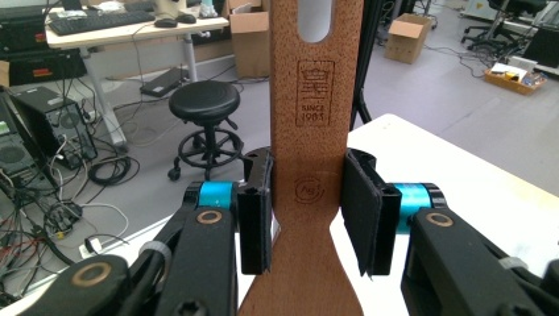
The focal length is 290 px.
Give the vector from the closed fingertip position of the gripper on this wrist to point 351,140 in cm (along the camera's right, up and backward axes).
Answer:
(17.5, 5.3, -62.4)

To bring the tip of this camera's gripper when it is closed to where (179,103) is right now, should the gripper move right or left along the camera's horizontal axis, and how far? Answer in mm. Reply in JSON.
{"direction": "left", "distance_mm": 435}

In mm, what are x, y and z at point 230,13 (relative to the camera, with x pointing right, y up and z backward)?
(-380, 1106, -2182)

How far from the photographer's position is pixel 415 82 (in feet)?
8.61

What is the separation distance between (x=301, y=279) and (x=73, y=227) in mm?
1468

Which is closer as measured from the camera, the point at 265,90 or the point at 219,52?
the point at 265,90

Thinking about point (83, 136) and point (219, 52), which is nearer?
point (83, 136)

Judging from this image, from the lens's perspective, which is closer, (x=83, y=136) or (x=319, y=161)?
(x=319, y=161)

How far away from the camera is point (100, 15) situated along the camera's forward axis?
54.96 inches

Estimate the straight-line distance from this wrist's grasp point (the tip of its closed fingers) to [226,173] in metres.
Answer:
1.43

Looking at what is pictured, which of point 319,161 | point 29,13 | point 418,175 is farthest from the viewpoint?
point 29,13

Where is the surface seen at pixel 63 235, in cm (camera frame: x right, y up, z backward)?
(-90.6, -32.4, -119.1)

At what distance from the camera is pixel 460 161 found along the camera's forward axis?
0.70m

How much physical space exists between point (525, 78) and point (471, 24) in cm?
227.9

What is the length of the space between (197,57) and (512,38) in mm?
3665

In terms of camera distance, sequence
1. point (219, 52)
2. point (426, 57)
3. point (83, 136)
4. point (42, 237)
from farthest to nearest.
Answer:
1. point (426, 57)
2. point (219, 52)
3. point (83, 136)
4. point (42, 237)

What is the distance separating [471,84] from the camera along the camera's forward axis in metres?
2.62

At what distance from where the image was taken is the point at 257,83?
240.4cm

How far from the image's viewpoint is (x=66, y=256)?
1128 mm

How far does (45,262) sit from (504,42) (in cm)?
457.8

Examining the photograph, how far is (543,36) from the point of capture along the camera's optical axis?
277.4 centimetres

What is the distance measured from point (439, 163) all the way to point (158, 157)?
141.5 cm

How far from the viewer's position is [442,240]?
6.2 cm

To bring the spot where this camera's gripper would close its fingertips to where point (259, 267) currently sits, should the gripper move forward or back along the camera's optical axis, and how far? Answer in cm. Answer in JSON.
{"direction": "back", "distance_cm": 3.5}

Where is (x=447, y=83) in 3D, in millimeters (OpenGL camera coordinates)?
(1545, 687, -2617)

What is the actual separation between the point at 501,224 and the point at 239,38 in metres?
2.11

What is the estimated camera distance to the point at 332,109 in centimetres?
9.4
